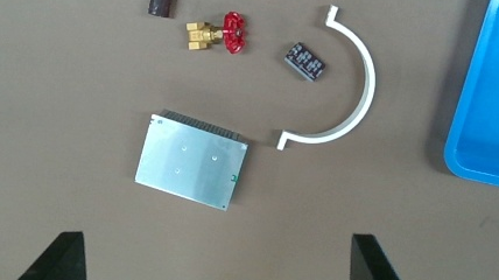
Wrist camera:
Operator: How far left or right of the fingertips is the grey metal box at 191,159?
1) 6.2 cm right 2) 6.2 cm left
Robot: 2
Operator: How much does the wrist need to advance for the fingertips to be even with the red valve?
1) 39.8 cm 2) 20.5 cm
Robot: 1
Operator: wrist camera vertical offset from the tool axis to the red valve
1) 9.7 cm down 2) 9.7 cm up
Robot: 2
